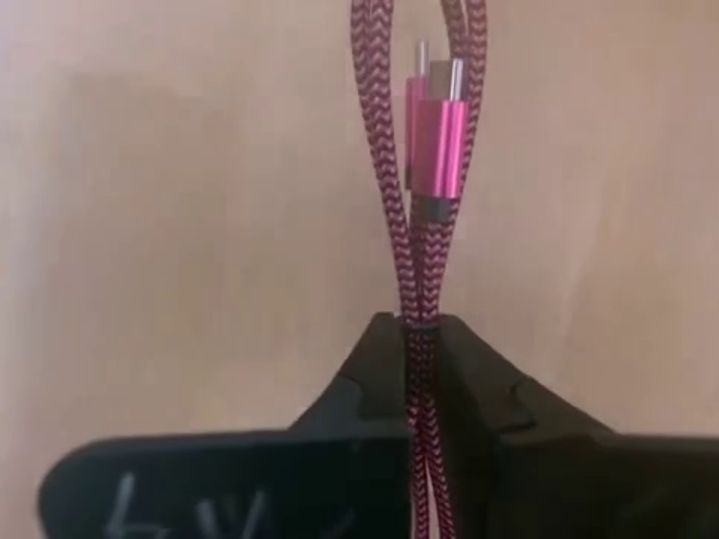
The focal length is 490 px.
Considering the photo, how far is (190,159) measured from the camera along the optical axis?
0.11 metres

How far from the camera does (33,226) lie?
115 mm

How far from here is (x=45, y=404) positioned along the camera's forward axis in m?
0.12

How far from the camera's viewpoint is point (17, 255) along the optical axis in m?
0.12

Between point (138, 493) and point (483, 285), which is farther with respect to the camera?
point (483, 285)

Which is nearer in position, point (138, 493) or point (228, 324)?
point (138, 493)

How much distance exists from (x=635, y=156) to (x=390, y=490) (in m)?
0.11

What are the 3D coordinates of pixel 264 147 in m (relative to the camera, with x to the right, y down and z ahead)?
(-0.022, -0.029, 0.114)

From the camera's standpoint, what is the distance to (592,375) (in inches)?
4.91

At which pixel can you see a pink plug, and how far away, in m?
[433, 150], 0.086 m

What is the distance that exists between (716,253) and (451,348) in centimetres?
8.4

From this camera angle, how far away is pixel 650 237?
0.393ft

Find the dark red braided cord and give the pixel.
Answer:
[418, 225]

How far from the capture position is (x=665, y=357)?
0.408 feet

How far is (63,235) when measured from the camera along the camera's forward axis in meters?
0.12

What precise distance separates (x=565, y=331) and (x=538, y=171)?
0.04 meters

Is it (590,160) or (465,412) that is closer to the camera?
(465,412)

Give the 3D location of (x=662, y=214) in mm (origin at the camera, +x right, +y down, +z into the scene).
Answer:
(76, -14, 119)
